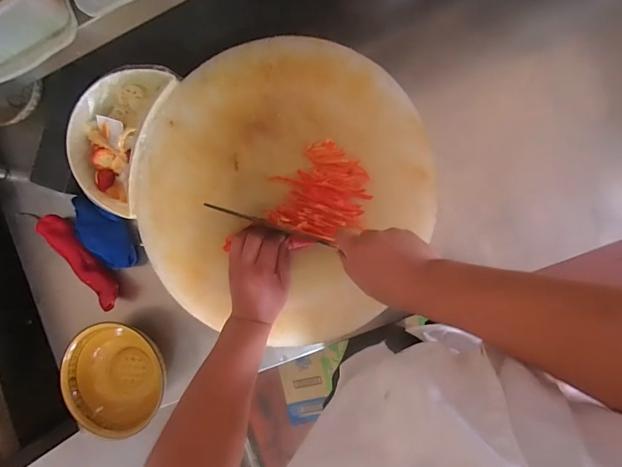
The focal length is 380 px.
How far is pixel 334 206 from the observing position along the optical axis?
56.5 centimetres

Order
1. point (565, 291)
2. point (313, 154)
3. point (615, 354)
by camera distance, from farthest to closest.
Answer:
point (313, 154)
point (565, 291)
point (615, 354)

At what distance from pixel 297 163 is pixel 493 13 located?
0.409 metres

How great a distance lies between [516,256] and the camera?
589 millimetres

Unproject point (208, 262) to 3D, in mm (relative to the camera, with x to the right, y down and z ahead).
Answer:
(-166, 47, 614)

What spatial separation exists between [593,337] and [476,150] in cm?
39.8

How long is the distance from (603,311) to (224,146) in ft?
1.687

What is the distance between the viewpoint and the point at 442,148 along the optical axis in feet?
2.067

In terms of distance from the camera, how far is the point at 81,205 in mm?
695

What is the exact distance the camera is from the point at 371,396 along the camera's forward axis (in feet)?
1.105

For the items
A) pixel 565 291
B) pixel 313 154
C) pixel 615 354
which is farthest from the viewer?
pixel 313 154

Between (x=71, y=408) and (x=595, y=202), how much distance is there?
89.2cm

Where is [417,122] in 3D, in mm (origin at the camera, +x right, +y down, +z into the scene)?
(155, -162, 562)

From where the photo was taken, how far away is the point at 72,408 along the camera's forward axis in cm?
63.8

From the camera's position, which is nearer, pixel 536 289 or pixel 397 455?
pixel 397 455

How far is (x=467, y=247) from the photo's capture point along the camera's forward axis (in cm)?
61.5

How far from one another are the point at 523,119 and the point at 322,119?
31.5 centimetres

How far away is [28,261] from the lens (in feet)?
2.354

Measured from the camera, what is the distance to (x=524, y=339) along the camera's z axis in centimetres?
32.3

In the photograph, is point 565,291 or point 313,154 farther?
point 313,154

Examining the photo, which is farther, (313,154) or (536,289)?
(313,154)

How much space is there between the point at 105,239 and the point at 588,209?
772mm

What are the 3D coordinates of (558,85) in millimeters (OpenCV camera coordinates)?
(392, -235, 618)
